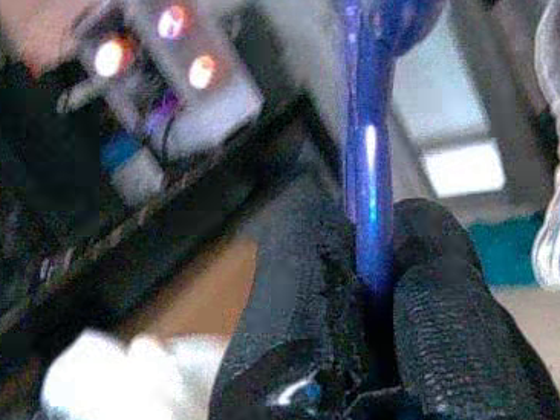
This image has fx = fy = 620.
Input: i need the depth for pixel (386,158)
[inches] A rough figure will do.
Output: That's 3 inches.
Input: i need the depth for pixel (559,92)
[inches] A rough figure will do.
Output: That's 22 inches.
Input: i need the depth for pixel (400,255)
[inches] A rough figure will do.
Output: That's 3 inches.
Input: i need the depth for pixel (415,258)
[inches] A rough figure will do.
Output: That's 3 inches.
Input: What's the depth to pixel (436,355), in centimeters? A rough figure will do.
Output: Depth: 6 centimeters.
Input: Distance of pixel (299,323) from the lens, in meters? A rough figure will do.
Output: The camera is 0.07 meters from pixel (299,323).
